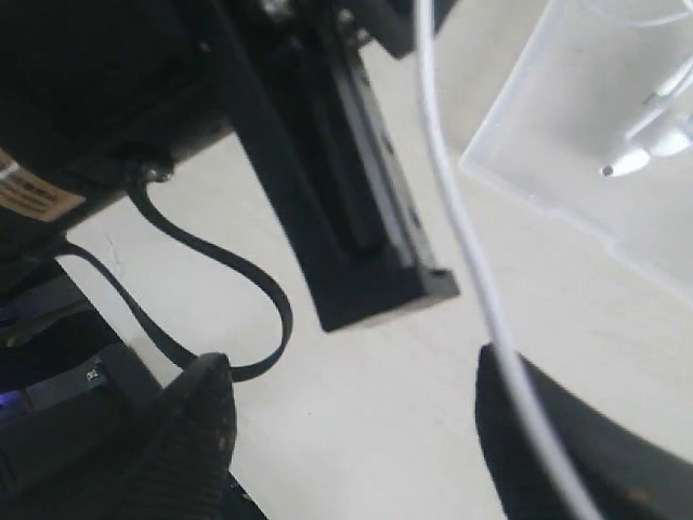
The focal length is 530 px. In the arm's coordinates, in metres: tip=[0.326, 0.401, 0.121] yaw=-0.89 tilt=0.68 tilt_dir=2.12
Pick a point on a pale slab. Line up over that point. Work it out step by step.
Pale slab: pixel (563, 120)
Going straight down, the gripper lands at: (551, 254)
Offset right in the image ≈ -0.003 m
Offset up in the image ≈ 0.055 m
Image right, in the arm's axes = (cos(yaw), sin(yaw)) = (cos(-0.89), sin(-0.89)) = (0.629, -0.777)
Image up, in the arm's axes = (-sin(yaw), cos(yaw)) = (0.777, 0.629)
Move = offset right × image right + offset up × image up = -0.003 × (0.629, -0.777) + 0.055 × (0.777, 0.629) = (0.041, 0.037) m
Target = tip + move = (0.326, 0.401) + (0.041, 0.037) = (0.367, 0.438) m
Distance to move = √(0.041² + 0.037²) = 0.055 m
Lined up before the move (within 0.02 m)? 0.055 ≥ 0.02, so no
